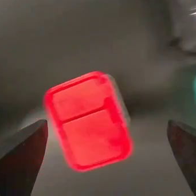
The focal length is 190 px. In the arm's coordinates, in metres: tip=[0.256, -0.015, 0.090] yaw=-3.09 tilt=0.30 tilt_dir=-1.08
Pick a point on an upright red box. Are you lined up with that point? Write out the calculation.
Upright red box: pixel (87, 121)
Spot straight below the gripper: (110, 119)
Gap right in the image ≈ -0.016 m
Gap up in the image ≈ -0.001 m
Image right, in the arm's axes = (cos(yaw), sin(yaw)) = (cos(-3.09), sin(-3.09)) = (-0.999, -0.052)
Image up, in the arm's axes = (-sin(yaw), cos(yaw)) = (0.052, -0.999)
Move = gap right * image right + gap up * image up = -0.016 * (-0.999, -0.052) + (-0.001) * (0.052, -0.999) = (0.016, 0.002) m
New position = tip + move = (0.256, -0.015) + (0.016, 0.002) = (0.272, -0.013) m
Length of the move = sqrt(0.016^2 + 0.002^2) = 0.016 m
Lined up (within 0.02 m)? 0.016 < 0.02, so yes
